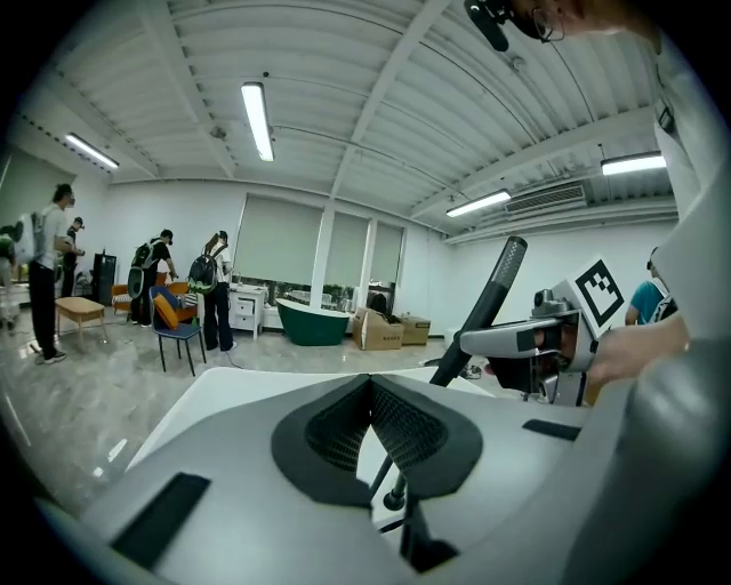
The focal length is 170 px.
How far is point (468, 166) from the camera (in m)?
1.78
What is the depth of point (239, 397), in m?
0.65
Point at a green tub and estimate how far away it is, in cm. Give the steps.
Location: (312, 321)
Edge pixels: (280, 319), (344, 333)
Span in the image = √((344 − 280)² + (333 − 319)²) = 66 px
Real span ≈ 102.3 cm
Depth = focal length × real span / span in the image = 170 × 102.3 / 66 = 263.5 cm
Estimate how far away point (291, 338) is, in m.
2.55
